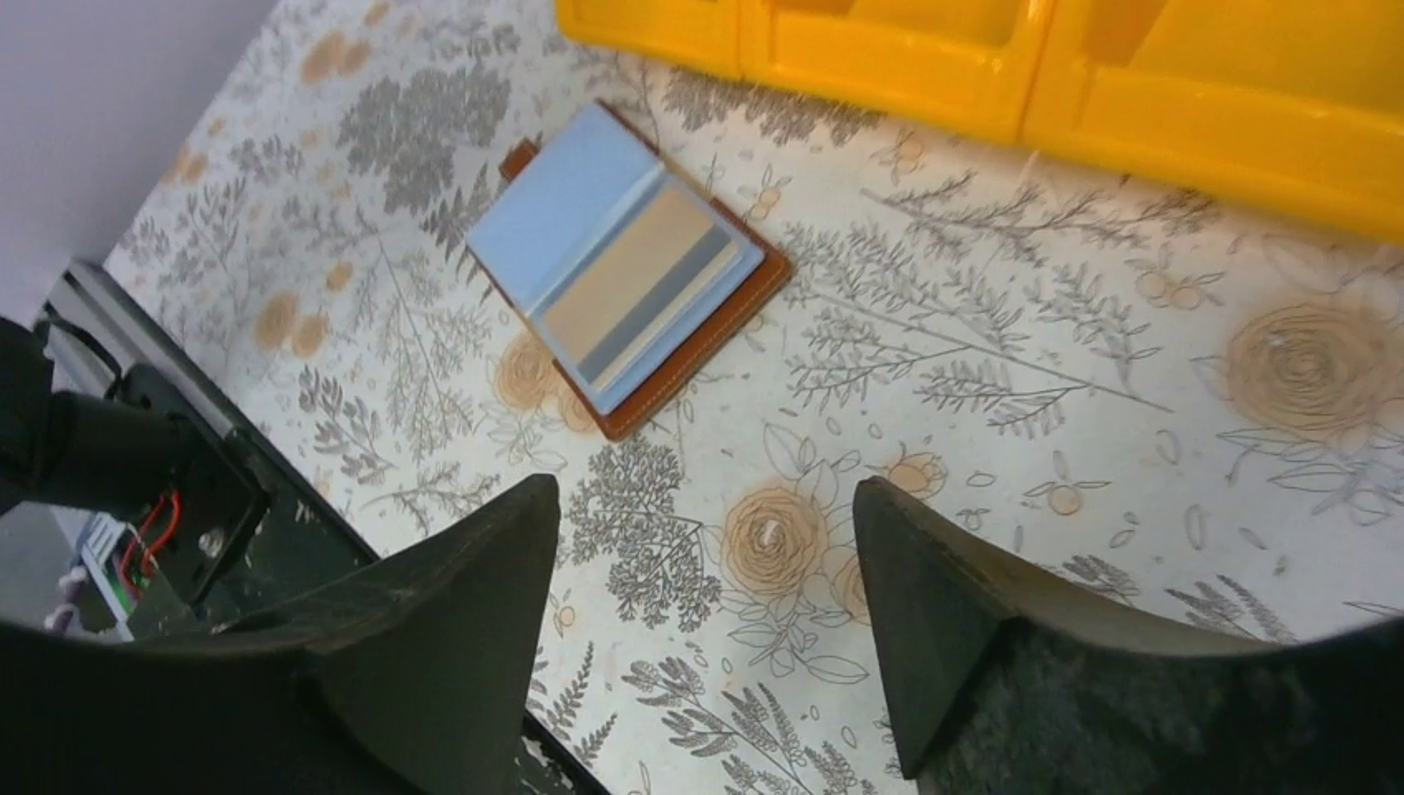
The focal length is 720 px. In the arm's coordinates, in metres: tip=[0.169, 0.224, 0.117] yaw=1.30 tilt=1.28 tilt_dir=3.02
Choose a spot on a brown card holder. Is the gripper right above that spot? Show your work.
Brown card holder: pixel (772, 272)
Where the gripper would land: (853, 566)
Error right in the image ≈ -0.022 m
Error up in the image ≈ 0.116 m
Image right, in the arm's axes = (cos(yaw), sin(yaw)) = (cos(1.30), sin(1.30)) = (0.267, 0.964)
Image up, in the arm's axes = (-sin(yaw), cos(yaw)) = (-0.964, 0.267)
Move = error right · image right + error up · image up = -0.022 · (0.267, 0.964) + 0.116 · (-0.964, 0.267) = (-0.118, 0.010) m
Goal = tip + move = (0.169, 0.224) + (-0.118, 0.010) = (0.051, 0.234) m
Length of the move = √((-0.118)² + 0.010²) = 0.118 m
Lined up (within 0.02 m)? 0.118 ≥ 0.02, so no
